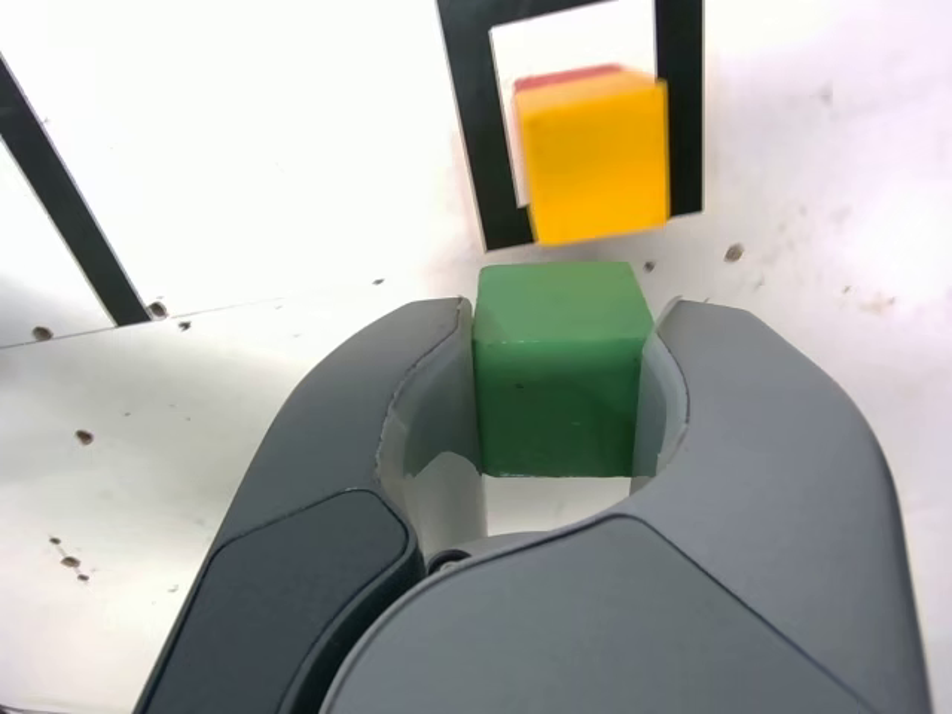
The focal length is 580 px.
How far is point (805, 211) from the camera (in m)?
0.254
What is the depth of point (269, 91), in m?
0.231
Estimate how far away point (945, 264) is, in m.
0.266
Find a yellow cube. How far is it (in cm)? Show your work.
Location: (595, 158)
Endpoints: (521, 163), (666, 141)
Size in the image = sqrt((666 - 521)^2 + (163 - 141)^2) = 147 px
Actual size: about 4.2 cm
Distance = focal length * actual size / size in the image = 580 * 4.2 / 147 = 16.6 cm
